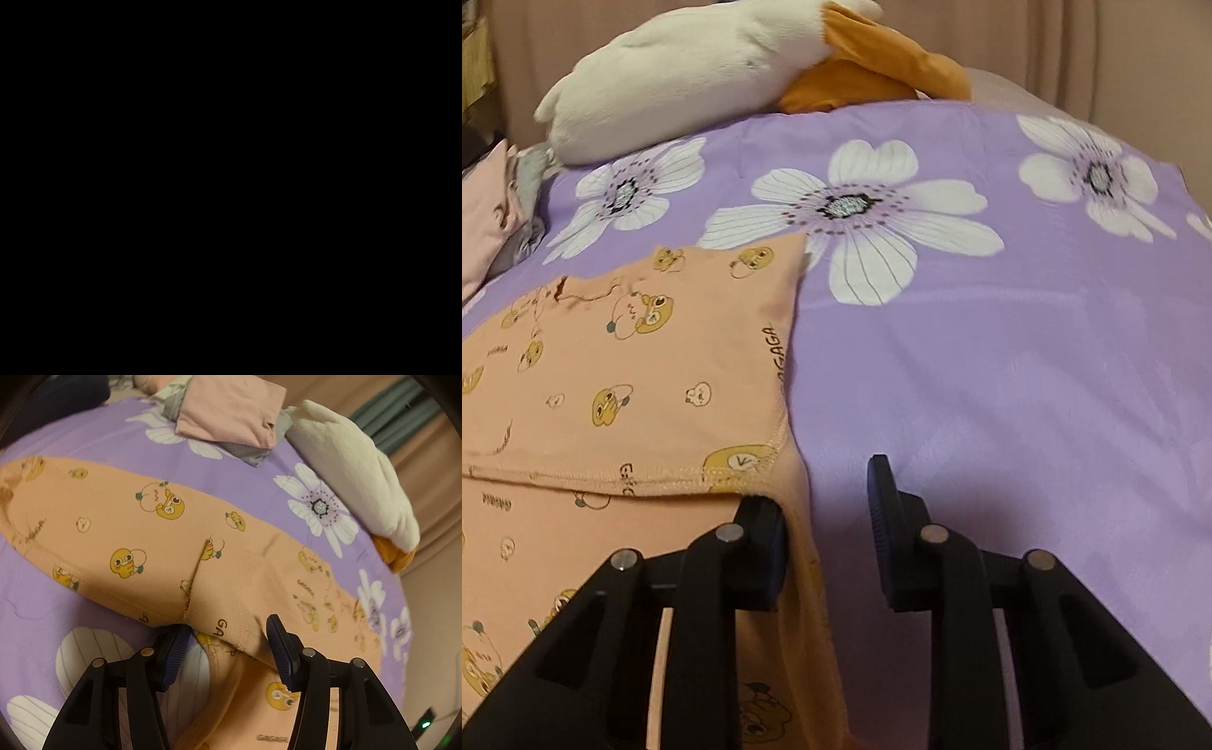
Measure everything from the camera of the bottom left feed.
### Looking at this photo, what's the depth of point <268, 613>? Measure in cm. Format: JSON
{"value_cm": 13.4}

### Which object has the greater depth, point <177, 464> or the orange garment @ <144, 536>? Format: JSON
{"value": "point <177, 464>"}

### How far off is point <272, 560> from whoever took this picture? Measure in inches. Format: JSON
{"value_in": 6.6}

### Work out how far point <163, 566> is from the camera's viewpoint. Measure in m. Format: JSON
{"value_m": 0.111}

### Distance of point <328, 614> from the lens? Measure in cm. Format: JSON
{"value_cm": 19.1}

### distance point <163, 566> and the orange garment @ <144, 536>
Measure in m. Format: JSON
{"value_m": 0.028}

